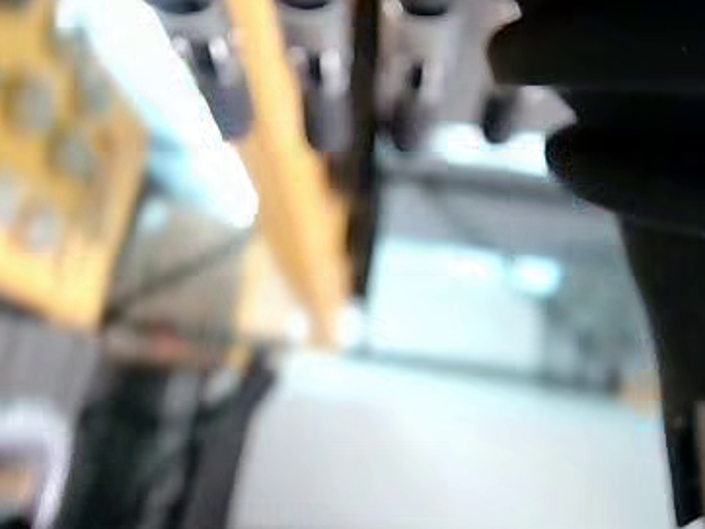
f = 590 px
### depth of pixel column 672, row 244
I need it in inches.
2.8 in, roughly.

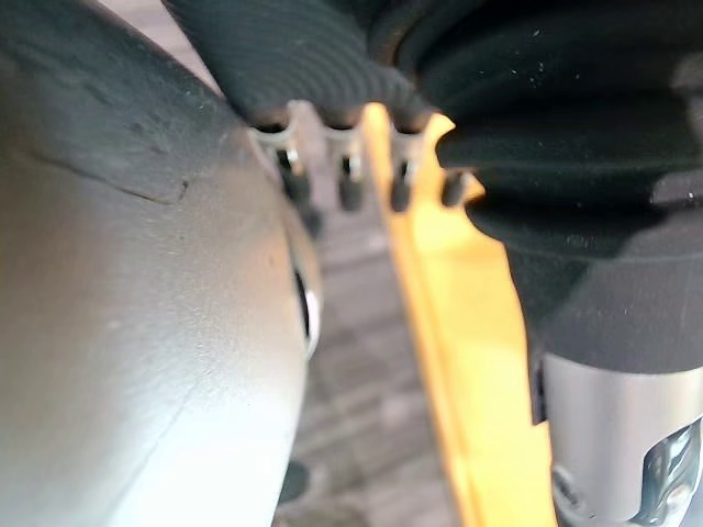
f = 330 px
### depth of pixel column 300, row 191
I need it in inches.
7.0 in, roughly.

